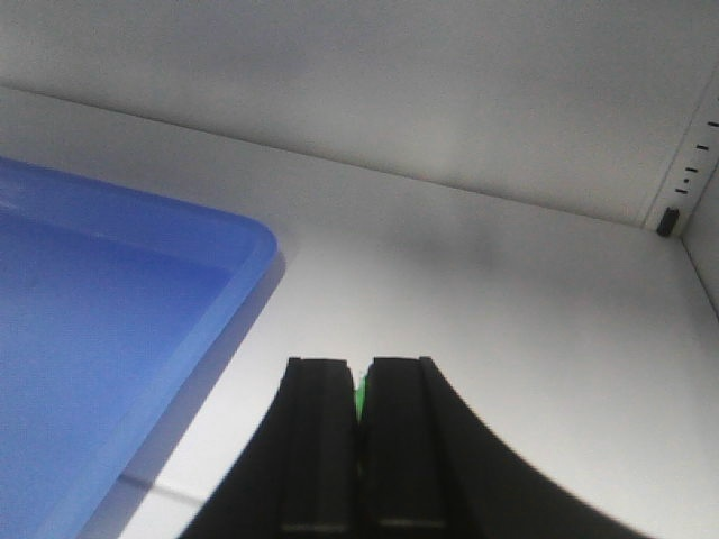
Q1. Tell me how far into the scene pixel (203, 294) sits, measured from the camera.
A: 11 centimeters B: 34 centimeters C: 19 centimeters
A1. B

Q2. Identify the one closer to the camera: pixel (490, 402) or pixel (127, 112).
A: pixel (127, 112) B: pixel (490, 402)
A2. B

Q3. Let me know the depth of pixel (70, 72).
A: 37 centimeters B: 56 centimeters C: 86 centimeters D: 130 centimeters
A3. B

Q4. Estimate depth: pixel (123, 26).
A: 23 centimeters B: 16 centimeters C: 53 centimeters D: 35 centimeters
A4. C

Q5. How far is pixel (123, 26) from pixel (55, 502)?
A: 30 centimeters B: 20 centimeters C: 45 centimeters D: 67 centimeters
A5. C

